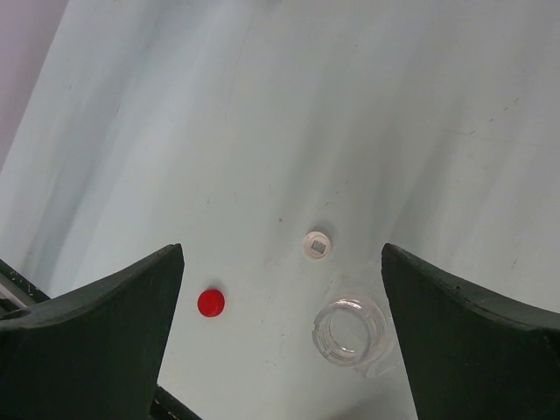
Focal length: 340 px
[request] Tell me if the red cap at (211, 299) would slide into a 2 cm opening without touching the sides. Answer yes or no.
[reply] no
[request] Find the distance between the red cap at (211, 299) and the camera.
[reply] 40.6 cm
